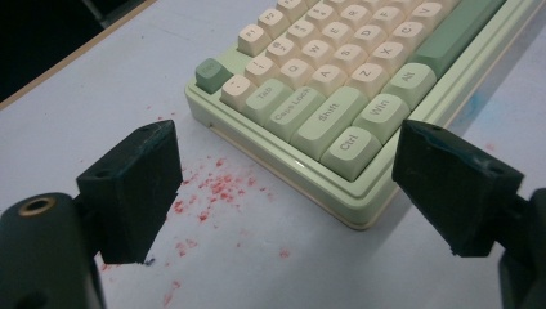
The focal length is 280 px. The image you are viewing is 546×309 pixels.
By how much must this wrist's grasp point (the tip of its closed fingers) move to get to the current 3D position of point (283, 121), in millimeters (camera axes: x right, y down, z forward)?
(1, -12, 30)

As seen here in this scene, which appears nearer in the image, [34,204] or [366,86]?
[34,204]

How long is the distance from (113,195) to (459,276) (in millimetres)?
121

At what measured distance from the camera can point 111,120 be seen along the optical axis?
0.804ft

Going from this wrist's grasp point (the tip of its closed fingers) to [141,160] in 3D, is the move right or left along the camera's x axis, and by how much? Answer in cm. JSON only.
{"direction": "left", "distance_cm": 4.1}

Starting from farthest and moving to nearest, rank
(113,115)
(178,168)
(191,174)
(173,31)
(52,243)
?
(173,31) > (113,115) > (191,174) > (178,168) > (52,243)

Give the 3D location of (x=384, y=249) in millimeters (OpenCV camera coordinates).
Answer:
(47, 40, 119)

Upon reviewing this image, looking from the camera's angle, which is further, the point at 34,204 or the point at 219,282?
the point at 219,282

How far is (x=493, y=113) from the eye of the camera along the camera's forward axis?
0.457 feet

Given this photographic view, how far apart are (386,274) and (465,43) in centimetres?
12.1

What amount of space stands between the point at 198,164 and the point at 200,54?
0.133 metres

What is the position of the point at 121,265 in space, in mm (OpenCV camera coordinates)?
(-84, 61, 153)

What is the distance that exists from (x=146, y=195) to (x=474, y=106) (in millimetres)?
160

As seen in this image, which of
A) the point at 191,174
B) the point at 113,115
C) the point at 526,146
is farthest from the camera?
the point at 113,115

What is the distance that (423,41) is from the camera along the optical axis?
149 millimetres

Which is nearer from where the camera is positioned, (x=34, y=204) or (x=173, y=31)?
(x=34, y=204)

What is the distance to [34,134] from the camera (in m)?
0.271

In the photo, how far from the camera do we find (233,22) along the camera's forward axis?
0.926 ft

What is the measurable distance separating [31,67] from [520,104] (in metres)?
1.927

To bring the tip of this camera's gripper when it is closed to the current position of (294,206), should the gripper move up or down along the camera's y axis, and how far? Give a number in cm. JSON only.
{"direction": "down", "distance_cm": 3.1}

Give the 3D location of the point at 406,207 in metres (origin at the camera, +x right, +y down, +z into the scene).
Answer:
(0.060, 0.024, 0.126)

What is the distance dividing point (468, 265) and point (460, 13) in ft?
0.420

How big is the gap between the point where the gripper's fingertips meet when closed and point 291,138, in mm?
29

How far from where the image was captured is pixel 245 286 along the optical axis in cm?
12.7

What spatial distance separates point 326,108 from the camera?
13.6cm

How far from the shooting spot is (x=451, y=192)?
7.6cm

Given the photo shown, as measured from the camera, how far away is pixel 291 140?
0.448 ft
